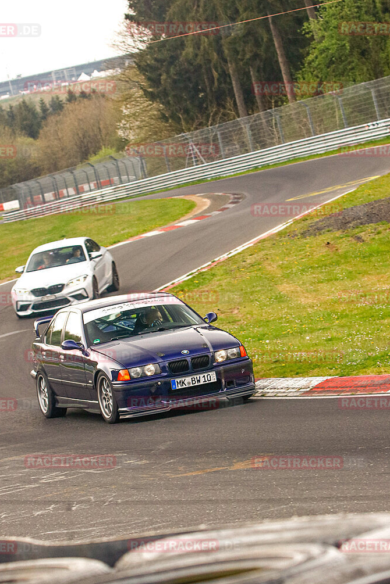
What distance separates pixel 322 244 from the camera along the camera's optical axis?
4057 cm

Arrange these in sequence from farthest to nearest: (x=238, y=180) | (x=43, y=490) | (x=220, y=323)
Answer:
(x=238, y=180), (x=220, y=323), (x=43, y=490)

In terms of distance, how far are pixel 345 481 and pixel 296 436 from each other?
3.46m

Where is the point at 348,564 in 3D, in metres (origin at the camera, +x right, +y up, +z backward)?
(0.49, -0.88, -5.10)

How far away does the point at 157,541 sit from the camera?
21.0ft

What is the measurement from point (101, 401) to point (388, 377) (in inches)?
146

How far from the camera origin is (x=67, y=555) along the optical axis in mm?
6461

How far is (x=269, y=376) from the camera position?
23387 millimetres

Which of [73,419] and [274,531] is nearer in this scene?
[274,531]

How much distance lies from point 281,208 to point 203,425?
36.9 meters

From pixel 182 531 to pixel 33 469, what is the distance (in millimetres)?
9473

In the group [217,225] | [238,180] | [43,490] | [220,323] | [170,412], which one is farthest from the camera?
[238,180]

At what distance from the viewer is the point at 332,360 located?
2352 centimetres

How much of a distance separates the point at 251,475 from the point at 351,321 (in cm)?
1519

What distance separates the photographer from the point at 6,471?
52.7 feet

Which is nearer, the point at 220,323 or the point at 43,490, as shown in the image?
the point at 43,490

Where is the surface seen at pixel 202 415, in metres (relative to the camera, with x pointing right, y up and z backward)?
(0.09, -1.51, -19.31)

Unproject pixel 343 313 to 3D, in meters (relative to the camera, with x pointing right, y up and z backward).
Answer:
(2.76, -0.40, -29.50)

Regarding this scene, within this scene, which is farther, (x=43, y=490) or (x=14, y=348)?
(x=14, y=348)

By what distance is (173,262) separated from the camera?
45.6 m

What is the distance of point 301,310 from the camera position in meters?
31.4

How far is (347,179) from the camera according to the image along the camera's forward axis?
5935 centimetres

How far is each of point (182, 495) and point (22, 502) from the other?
171 cm
